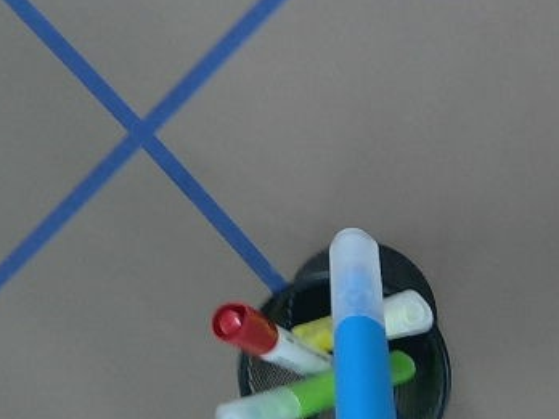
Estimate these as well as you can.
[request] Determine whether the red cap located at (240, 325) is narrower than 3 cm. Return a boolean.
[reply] True
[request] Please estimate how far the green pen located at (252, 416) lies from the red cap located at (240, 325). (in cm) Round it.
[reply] 5 cm
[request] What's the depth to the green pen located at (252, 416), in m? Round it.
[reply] 0.30 m
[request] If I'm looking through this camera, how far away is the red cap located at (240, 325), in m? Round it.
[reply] 0.28 m
